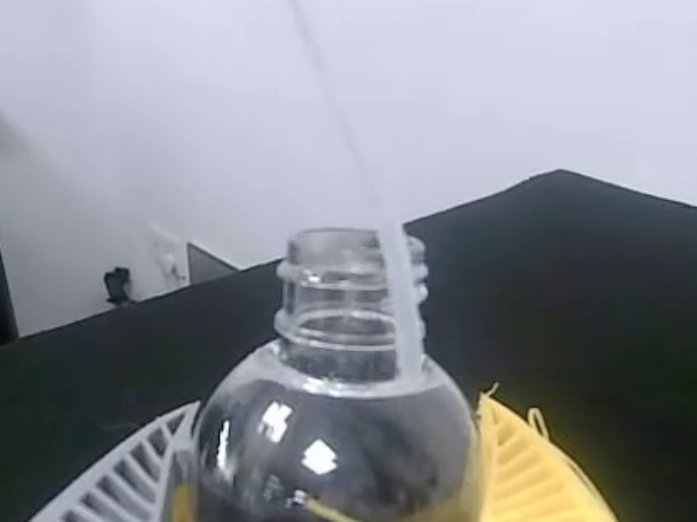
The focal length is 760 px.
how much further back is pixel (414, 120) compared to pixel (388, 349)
0.772m.
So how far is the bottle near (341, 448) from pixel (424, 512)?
0.014m.
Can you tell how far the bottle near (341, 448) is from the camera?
0.101m.
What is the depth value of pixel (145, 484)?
0.103m.
